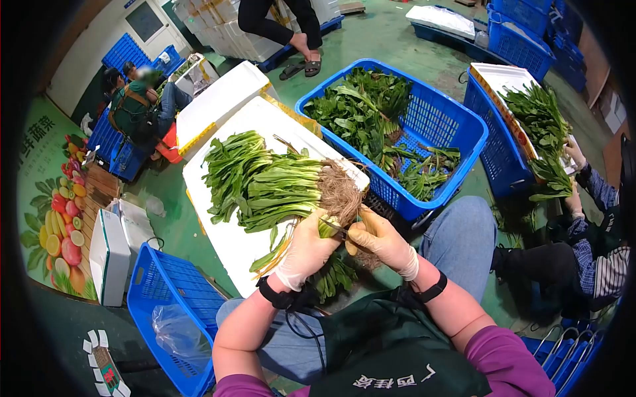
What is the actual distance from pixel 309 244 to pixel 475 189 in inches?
32.86

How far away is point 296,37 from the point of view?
1089 millimetres

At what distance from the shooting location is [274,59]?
4.496 feet

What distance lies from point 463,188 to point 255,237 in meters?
0.852

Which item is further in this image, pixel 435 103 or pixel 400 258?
pixel 435 103

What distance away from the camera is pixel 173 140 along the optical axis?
1113 mm

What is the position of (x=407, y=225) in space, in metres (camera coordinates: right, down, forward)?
(0.308, 0.116, 0.736)

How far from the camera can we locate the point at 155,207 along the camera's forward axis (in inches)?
40.58

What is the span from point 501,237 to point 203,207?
1.200 metres

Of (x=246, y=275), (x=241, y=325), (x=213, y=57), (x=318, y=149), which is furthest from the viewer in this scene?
(x=213, y=57)

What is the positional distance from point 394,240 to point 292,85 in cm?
135.0

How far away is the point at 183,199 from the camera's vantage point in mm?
1128

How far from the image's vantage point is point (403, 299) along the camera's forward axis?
330 mm

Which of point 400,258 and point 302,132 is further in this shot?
point 302,132

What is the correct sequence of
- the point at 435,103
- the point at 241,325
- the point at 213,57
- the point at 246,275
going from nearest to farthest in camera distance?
the point at 241,325 → the point at 246,275 → the point at 435,103 → the point at 213,57

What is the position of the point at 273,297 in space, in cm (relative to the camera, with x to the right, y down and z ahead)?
(-8.4, 16.0, 28.3)

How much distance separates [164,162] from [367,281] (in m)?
1.820

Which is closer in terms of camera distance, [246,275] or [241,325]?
[241,325]

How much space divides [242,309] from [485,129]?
81.7 centimetres

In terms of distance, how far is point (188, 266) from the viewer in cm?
75.4

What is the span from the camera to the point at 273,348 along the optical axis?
32.9 centimetres

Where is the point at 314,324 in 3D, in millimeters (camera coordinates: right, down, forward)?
(-34, 338, 452)

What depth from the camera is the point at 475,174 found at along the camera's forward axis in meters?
0.780
